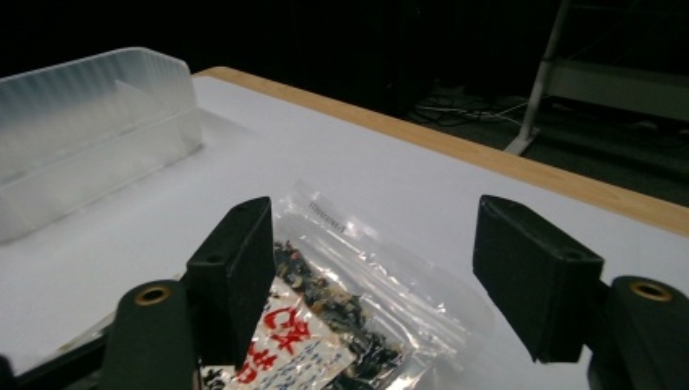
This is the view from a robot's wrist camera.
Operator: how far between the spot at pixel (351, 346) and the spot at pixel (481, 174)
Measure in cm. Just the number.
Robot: 22.9
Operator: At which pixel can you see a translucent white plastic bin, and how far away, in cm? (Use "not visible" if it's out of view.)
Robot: (90, 129), 42.4 cm
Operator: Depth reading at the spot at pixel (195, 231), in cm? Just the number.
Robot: 30.5
